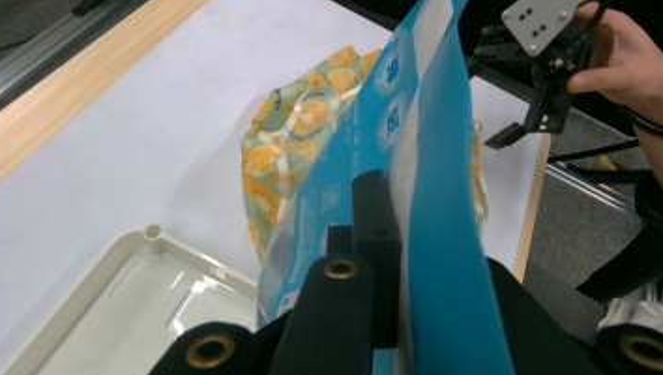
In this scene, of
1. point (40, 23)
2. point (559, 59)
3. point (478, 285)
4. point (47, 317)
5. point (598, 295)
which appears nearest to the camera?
point (478, 285)

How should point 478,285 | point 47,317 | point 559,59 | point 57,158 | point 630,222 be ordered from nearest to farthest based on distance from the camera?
point 478,285 → point 47,317 → point 559,59 → point 57,158 → point 630,222

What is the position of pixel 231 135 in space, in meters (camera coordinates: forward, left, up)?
(0.462, 0.113, 0.058)

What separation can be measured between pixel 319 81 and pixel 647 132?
1.206 ft

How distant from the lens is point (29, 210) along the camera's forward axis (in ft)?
1.25

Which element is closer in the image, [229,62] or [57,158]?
[57,158]

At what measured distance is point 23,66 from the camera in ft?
3.71

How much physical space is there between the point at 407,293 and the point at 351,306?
0.02 meters

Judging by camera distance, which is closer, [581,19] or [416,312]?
[416,312]

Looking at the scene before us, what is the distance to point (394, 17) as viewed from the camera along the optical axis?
4.895 feet

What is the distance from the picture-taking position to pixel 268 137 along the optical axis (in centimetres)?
38.8

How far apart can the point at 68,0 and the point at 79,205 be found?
1.28 meters

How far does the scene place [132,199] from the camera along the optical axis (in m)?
0.41

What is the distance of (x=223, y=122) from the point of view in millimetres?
469

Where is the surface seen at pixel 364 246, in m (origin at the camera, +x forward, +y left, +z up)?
(0.081, -0.007, -0.012)

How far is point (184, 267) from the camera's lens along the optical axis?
0.38 m

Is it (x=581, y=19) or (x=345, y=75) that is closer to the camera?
(x=581, y=19)

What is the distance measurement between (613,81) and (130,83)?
502 mm

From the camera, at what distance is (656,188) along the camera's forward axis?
520 mm

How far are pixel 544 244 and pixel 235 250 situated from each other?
122.3 cm

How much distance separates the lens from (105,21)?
4.270 feet

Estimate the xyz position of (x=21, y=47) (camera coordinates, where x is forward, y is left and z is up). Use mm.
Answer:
(1157, 868, 392)

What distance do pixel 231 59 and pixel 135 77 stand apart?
4.44 inches
